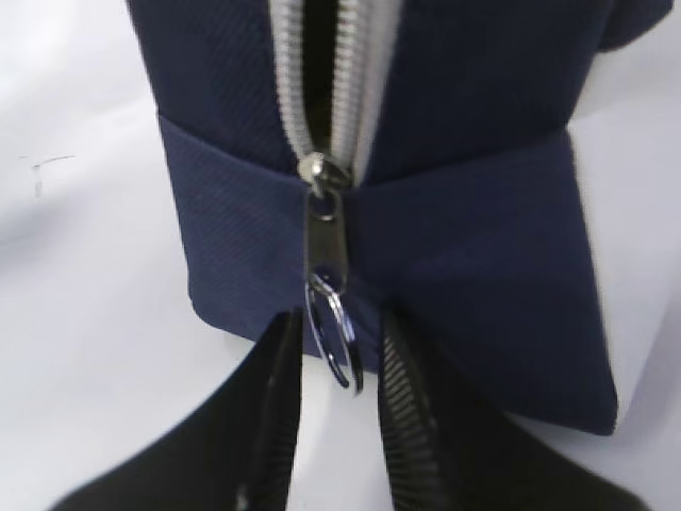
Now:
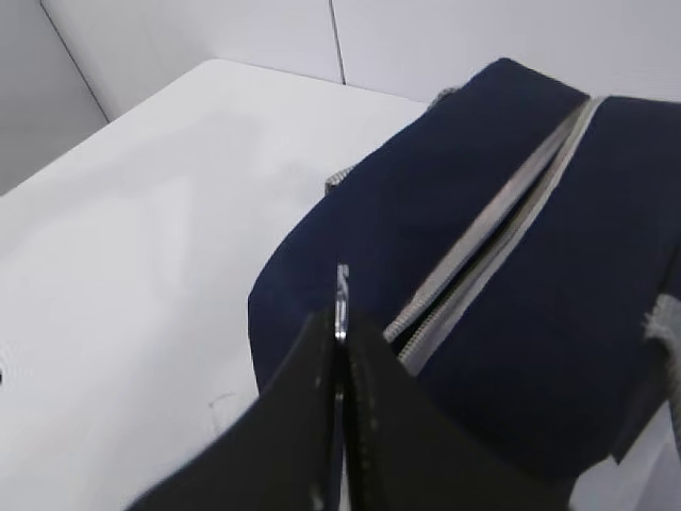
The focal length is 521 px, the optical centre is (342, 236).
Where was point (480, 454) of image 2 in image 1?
on the gripper
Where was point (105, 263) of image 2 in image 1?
out of view
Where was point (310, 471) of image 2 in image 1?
on the gripper
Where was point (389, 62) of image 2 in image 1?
out of view
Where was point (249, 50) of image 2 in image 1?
out of view
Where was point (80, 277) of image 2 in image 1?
out of view
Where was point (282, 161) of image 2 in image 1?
out of view
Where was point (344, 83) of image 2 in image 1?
out of view
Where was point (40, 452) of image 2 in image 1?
out of view
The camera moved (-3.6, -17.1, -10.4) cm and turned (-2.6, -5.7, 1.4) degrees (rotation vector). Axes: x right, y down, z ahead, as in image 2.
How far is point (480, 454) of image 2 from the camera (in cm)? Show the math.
In image 1: it moves with the camera, so can't triangulate
Depth ≈ 6.7 cm
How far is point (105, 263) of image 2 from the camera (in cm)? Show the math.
In image 1: out of view, so can't triangulate
Depth ≈ 52.0 cm
